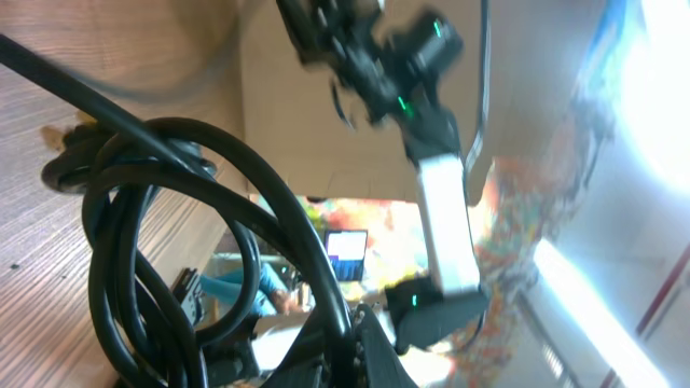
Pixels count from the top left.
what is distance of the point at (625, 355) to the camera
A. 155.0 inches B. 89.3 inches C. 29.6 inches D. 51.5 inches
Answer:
B
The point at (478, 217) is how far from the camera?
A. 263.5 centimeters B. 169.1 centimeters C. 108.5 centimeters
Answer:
A
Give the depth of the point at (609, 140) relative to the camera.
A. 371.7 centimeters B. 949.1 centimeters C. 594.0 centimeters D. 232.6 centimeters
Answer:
D
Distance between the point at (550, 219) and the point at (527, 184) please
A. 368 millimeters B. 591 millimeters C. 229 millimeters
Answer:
A
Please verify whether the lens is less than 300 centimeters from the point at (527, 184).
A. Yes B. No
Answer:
A
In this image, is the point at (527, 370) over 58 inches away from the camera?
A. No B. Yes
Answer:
B
